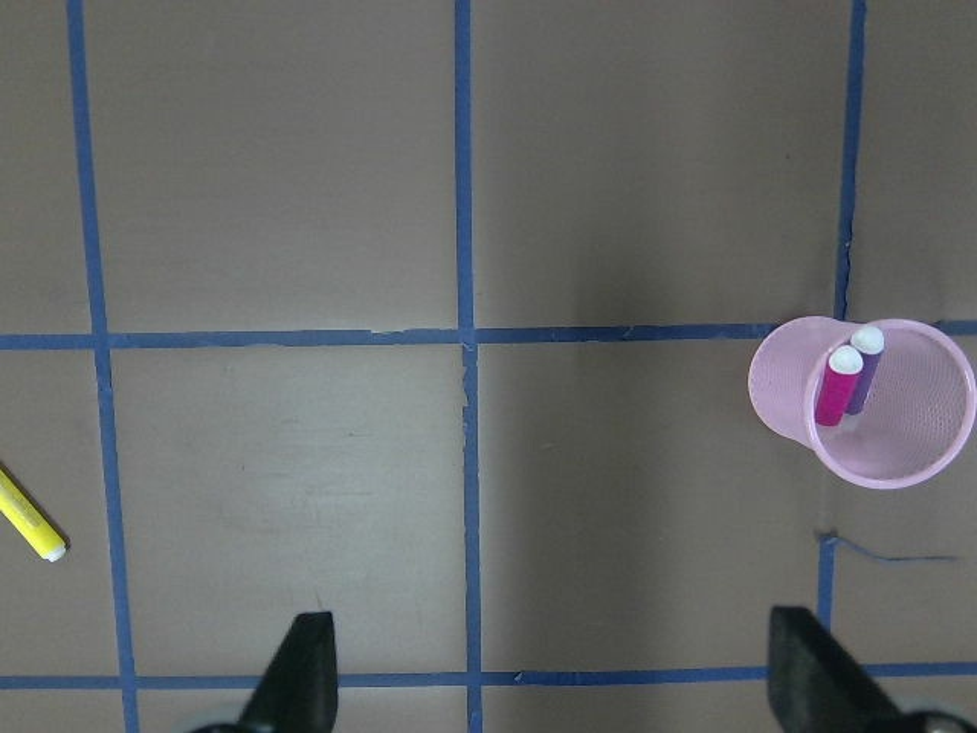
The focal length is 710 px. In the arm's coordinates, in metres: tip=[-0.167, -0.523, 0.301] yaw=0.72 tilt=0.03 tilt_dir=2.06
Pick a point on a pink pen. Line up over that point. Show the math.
Pink pen: at (843, 367)
Going straight down, the gripper lands at: (512, 416)
Offset right in the picture ~ 0.165 m
Offset up in the picture ~ 0.038 m
Picture right, in the arm's axes = (cos(yaw), sin(yaw)) = (cos(0.72), sin(0.72)) = (0.752, 0.659)
Picture up, in the arm's axes = (-sin(yaw), cos(yaw)) = (-0.659, 0.752)
Move = offset right * picture right + offset up * picture up = 0.165 * (0.752, 0.659) + 0.038 * (-0.659, 0.752) = (0.099, 0.137) m
Goal = tip + move = (-0.167, -0.523) + (0.099, 0.137) = (-0.068, -0.386) m
Length of the move = sqrt(0.099**2 + 0.137**2) = 0.169 m
Lined up already (within 0.02 m)? 0.169 >= 0.02, so no
